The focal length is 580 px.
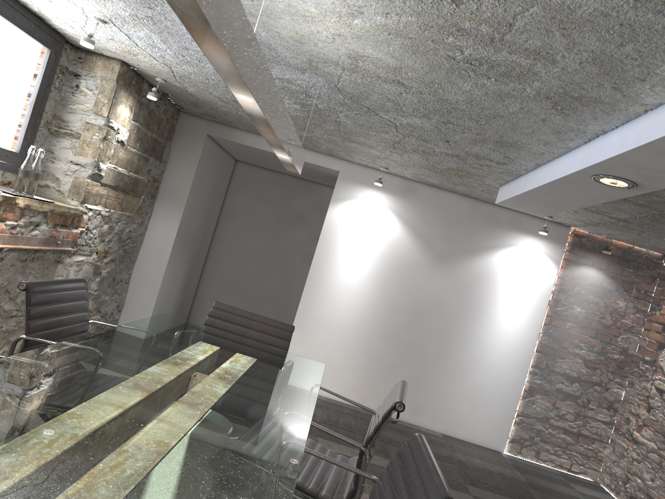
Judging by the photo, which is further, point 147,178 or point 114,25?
point 147,178

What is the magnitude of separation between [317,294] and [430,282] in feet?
3.43

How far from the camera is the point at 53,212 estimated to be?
144 inches

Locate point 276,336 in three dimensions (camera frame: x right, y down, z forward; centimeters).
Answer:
(-30, 48, 314)

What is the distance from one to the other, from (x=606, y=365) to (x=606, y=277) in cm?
71

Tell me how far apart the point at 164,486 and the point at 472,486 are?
132 inches

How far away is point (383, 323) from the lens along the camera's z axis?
5.30 meters

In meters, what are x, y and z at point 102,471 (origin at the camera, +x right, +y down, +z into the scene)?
(-0.47, 0.45, 1.18)

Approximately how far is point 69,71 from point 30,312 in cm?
250

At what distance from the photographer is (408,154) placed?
4.30 meters

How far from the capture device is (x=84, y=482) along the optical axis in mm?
1111

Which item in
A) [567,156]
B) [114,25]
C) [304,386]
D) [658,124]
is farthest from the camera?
[114,25]

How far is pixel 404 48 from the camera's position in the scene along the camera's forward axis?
7.62ft

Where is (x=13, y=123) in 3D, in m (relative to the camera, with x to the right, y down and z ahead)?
(-2.03, -0.80, 3.67)

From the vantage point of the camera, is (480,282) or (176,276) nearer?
(480,282)

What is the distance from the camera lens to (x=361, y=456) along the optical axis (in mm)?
2062

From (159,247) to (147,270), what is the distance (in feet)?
0.81

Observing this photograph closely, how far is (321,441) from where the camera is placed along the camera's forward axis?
403 centimetres

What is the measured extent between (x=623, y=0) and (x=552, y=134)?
52.2 inches

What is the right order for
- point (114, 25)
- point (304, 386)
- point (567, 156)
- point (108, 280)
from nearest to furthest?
point (304, 386), point (567, 156), point (114, 25), point (108, 280)

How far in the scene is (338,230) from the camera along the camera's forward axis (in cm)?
534

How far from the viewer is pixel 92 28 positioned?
3441mm

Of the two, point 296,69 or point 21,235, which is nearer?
point 296,69
